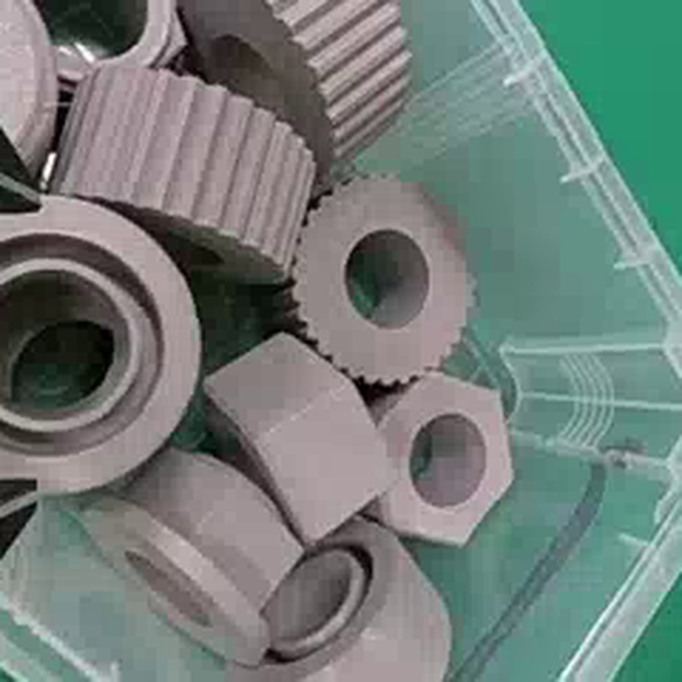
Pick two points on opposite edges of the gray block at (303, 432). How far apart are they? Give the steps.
Physical size ≈ 8.5 cm
Opposite edges: (243, 356), (363, 507)
Apparent size = sqrt((363 - 243)^2 + (507 - 356)^2) = 193 px
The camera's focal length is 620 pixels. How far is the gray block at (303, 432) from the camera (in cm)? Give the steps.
Distance = focal length * physical size / apparent size = 620 * 8.5 / 193 = 27.3 cm
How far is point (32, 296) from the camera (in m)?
0.23
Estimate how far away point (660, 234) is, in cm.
47.1
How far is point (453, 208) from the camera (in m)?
0.32
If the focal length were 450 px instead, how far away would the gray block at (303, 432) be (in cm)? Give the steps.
Distance = focal length * physical size / apparent size = 450 * 8.5 / 193 = 19.8 cm
